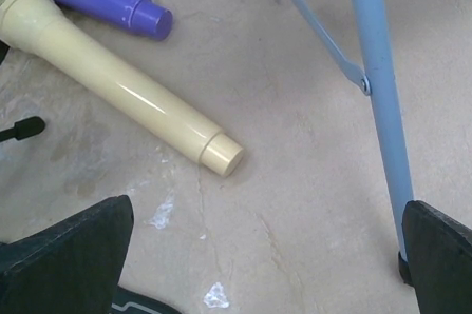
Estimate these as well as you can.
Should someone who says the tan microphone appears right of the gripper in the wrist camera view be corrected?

yes

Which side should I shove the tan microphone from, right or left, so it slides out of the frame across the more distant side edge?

left

